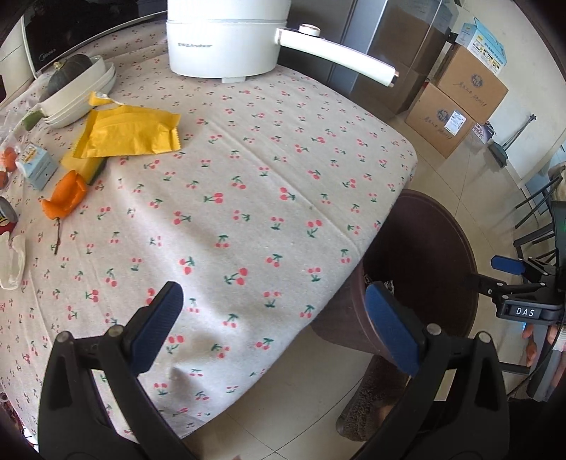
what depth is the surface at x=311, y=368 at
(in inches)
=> It's about 15.8 inches away.
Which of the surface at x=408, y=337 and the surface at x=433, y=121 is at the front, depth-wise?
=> I'd say the surface at x=408, y=337.
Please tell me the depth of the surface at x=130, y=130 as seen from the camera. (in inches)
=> About 7.1 inches.
